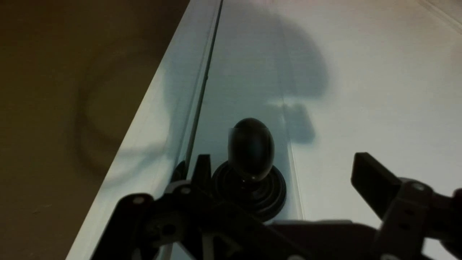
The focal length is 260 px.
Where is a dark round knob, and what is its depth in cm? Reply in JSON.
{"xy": [251, 143], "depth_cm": 18.4}
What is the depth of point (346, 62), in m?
0.40
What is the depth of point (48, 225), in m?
0.22
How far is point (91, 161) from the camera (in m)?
0.26
